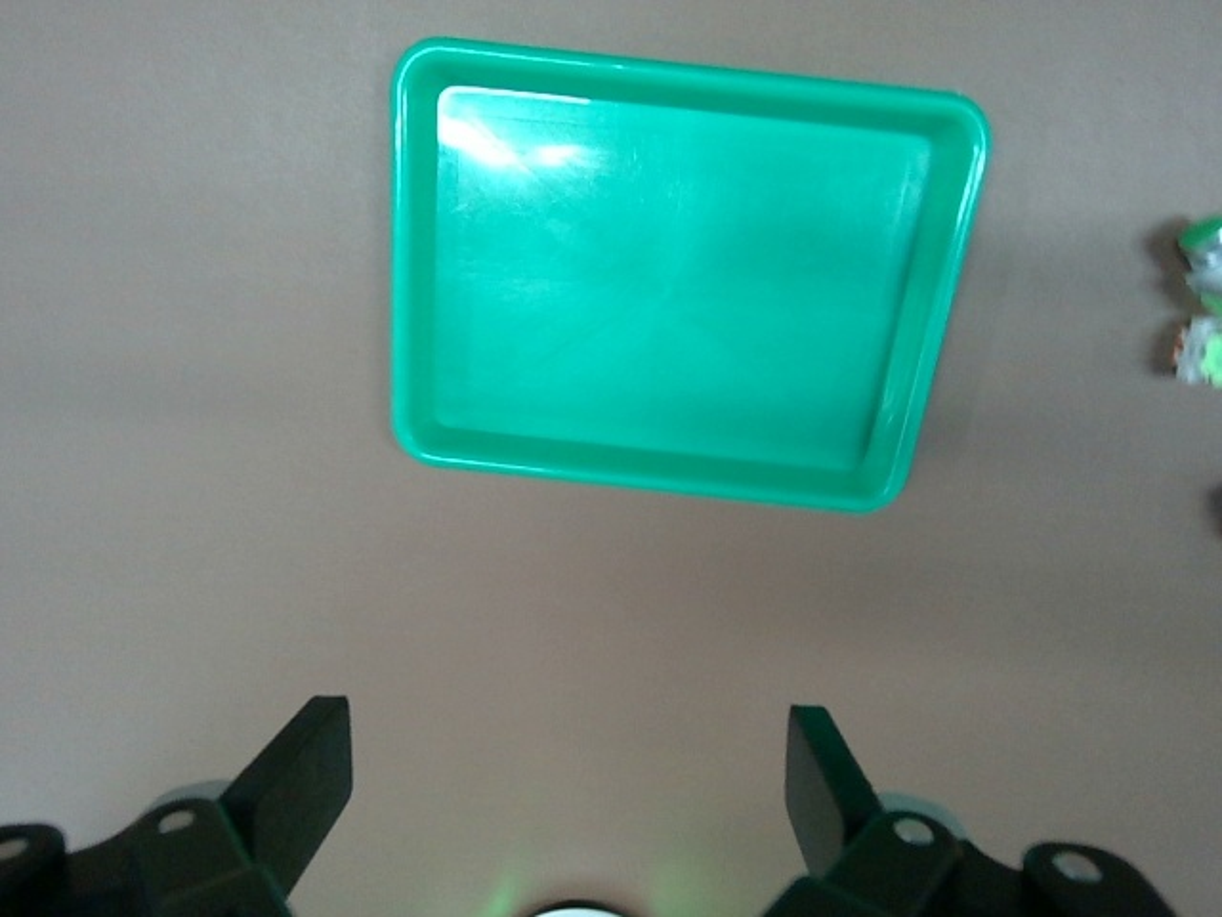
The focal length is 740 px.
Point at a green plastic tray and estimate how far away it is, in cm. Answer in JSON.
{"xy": [673, 276], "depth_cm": 46.5}
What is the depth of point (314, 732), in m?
0.13
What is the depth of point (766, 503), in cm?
49.4
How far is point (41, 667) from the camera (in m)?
0.59
